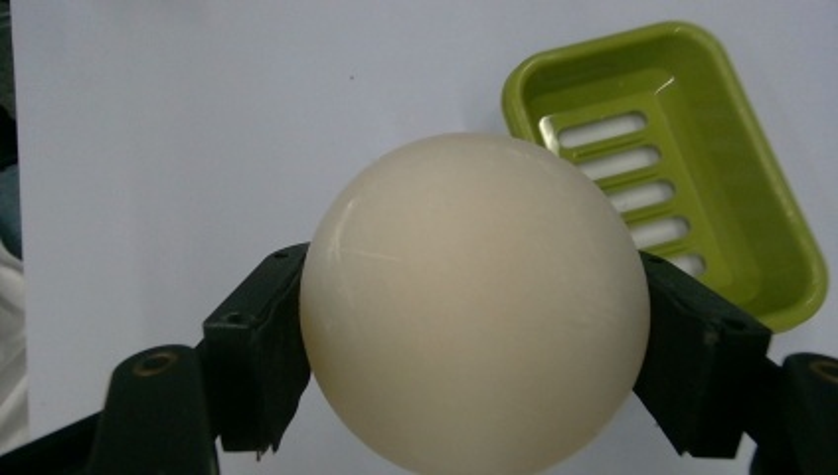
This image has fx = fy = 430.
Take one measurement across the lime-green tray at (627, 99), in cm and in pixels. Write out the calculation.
Physical span ≈ 12.6 cm
Edges: (570, 47), (825, 275)
Span in pixels = √((825 - 570)² + (275 - 47)²) = 342 px
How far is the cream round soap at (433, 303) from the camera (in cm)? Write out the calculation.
Physical span ≈ 6.2 cm
Edges: (301, 303), (647, 303)
Span in pixels = 647 - 301 = 346 px
Distance = focal length × physical span / span in pixels = 430 × 6.2 / 346 = 7.7 cm
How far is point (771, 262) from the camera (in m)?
0.165
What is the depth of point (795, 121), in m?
0.202
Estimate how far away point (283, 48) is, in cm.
22.4
